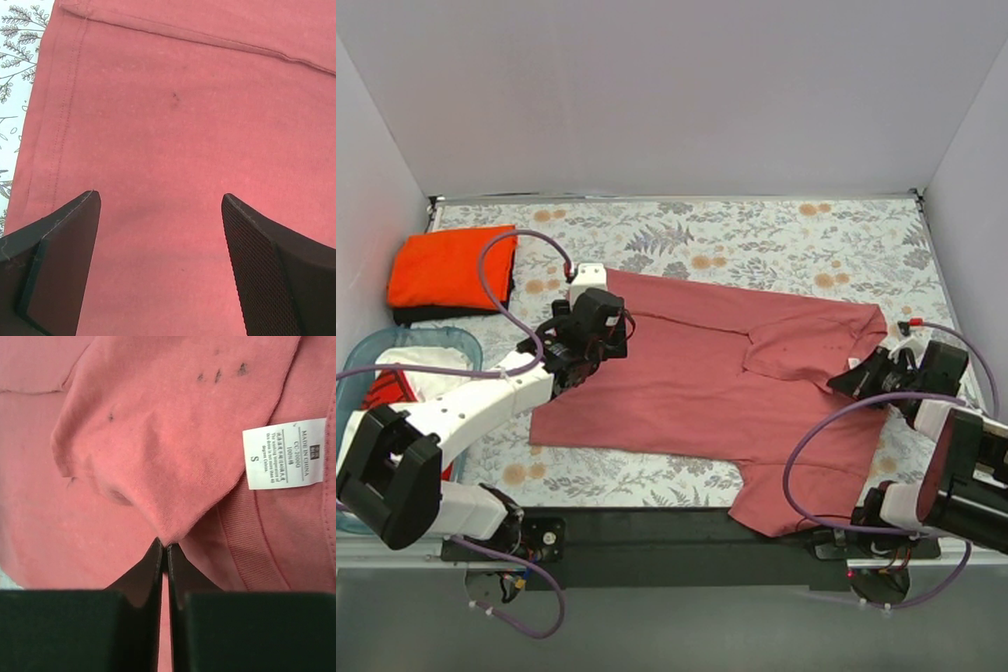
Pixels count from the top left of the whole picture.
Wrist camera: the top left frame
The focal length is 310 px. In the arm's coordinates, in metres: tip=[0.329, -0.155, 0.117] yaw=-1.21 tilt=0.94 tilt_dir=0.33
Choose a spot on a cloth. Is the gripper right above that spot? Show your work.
Cloth: at (230, 90)
Going straight down, the gripper lands at: (155, 193)
Offset right in the picture: about 0.060 m
Offset up in the picture: about 0.083 m
Picture right, in the arm's axes = (cos(yaw), sin(yaw)) = (cos(-1.21), sin(-1.21)) = (0.353, -0.936)
Picture up, in the arm's axes = (-sin(yaw), cos(yaw)) = (0.936, 0.353)
Move = offset right * picture right + offset up * picture up = 0.060 * (0.353, -0.936) + 0.083 * (0.936, 0.353) = (0.099, -0.027) m
New position = tip + move = (0.329, -0.155) + (0.099, -0.027) = (0.428, -0.182) m
Length of the move = sqrt(0.099^2 + (-0.027)^2) = 0.103 m
Lined up (within 0.02 m)? 0.103 >= 0.02, so no
